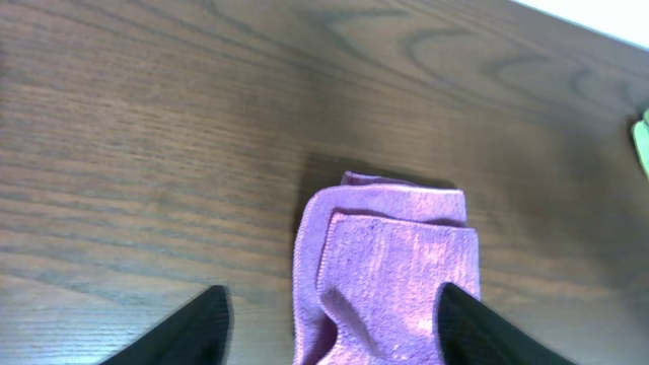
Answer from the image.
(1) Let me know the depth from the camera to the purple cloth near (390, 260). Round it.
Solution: 26 centimetres
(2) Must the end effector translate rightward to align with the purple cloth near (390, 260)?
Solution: yes
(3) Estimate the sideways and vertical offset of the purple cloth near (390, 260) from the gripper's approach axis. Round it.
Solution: 5 centimetres to the right and 10 centimetres down
